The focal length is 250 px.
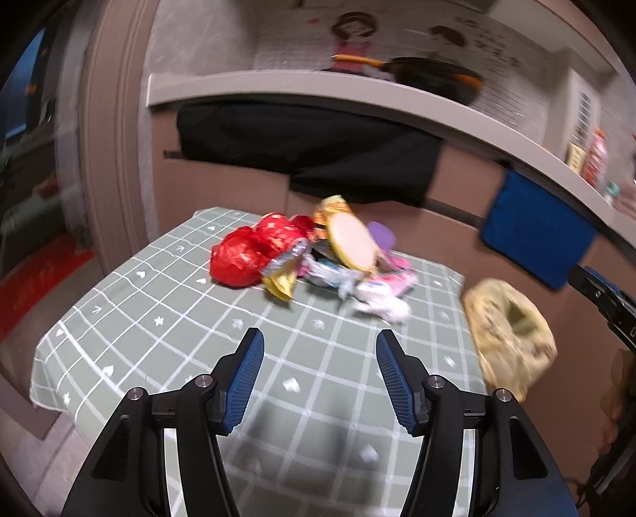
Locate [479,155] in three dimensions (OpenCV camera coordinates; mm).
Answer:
(327, -230, 382)

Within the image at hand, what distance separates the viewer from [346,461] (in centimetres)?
17.0

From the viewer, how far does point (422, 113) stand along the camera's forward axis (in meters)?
0.36

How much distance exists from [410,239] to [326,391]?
0.40 m

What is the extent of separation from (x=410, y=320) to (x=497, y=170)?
36.8cm

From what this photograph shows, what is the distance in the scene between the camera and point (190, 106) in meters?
0.47

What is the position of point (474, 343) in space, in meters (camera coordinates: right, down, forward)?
(0.255, 0.122, 0.329)

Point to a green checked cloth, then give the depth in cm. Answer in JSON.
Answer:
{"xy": [167, 318], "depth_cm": 26.7}

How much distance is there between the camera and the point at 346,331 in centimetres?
31.4

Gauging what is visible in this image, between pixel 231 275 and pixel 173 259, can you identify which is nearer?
pixel 231 275

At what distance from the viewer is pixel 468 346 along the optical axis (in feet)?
1.03

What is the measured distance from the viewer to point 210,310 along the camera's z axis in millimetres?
298

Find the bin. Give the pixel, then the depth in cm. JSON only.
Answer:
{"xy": [509, 334], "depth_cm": 30.3}

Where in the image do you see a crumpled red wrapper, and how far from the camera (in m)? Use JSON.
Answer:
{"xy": [249, 255], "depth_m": 0.330}

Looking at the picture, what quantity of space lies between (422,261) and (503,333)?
0.820 ft

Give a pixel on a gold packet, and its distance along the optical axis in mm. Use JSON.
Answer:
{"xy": [280, 278], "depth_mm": 323}

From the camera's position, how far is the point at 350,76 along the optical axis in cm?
35.7

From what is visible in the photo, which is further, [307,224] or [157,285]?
[307,224]

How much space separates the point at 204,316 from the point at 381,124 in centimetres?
45.4

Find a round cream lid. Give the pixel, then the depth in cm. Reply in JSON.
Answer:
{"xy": [352, 243], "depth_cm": 37.0}

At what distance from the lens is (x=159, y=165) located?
1.998ft

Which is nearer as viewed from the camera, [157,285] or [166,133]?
[157,285]
